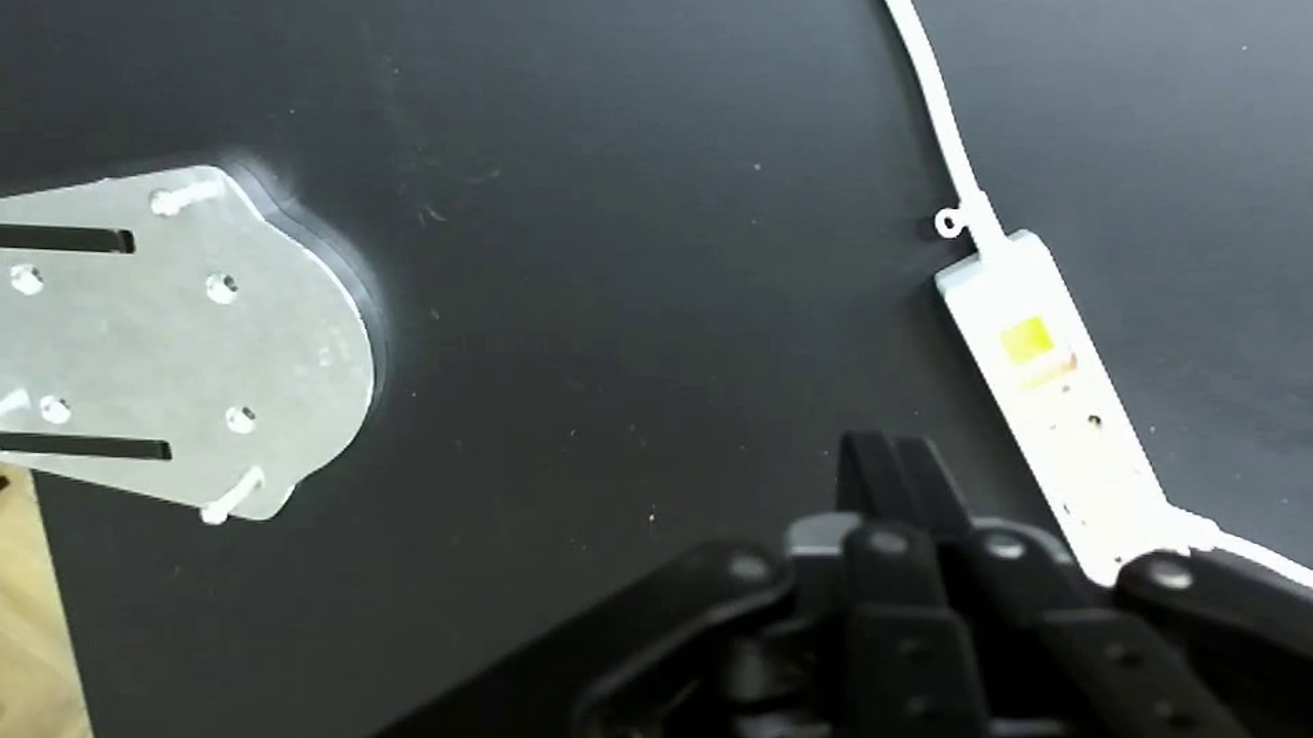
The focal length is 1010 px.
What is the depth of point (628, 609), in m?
0.11
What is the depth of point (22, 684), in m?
1.58
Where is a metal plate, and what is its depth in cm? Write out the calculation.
Location: (139, 332)
Edges: (81, 184), (122, 490)
Size in the image = sqrt((122 - 81)**2 + (490 - 184)**2) = 309 px
Real size ~ 16.8 cm
Depth = focal length * real size / size in the image = 1010 * 16.8 / 309 = 54.9 cm
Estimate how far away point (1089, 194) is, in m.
0.47
